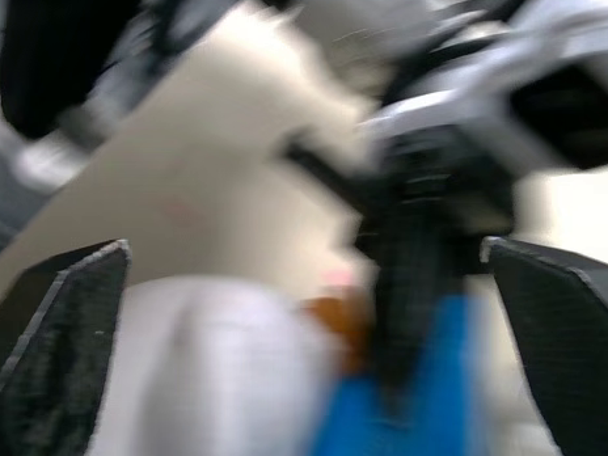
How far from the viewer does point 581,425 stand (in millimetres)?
75

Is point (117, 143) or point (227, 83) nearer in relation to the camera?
point (117, 143)

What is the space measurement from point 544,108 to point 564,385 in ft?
0.33

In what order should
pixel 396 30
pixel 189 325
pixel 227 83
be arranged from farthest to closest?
pixel 227 83, pixel 396 30, pixel 189 325

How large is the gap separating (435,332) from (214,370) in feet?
0.21

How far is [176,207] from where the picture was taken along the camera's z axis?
0.24 meters

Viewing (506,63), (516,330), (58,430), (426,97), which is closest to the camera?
(58,430)

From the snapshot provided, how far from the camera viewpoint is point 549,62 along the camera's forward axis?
0.14 meters

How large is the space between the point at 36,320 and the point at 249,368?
0.204 ft

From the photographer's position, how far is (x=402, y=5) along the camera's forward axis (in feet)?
0.75

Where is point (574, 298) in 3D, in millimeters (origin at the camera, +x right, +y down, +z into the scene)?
(38, 10, 76)

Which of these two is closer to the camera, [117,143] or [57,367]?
[57,367]

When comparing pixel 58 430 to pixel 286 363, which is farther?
pixel 286 363

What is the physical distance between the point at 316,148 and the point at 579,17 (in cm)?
8.2

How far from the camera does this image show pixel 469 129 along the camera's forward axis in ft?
0.56

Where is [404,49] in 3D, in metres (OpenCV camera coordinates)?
(0.045, -0.081, 0.235)

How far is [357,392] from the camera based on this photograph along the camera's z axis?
0.444 feet

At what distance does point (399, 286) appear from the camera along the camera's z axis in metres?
0.15

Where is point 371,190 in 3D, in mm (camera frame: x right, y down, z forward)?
(22, -12, 175)

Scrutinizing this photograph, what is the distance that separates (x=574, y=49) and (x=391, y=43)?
11.1 cm

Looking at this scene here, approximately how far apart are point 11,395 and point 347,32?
219 millimetres

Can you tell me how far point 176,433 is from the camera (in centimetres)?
11.0

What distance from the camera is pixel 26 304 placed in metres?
0.06
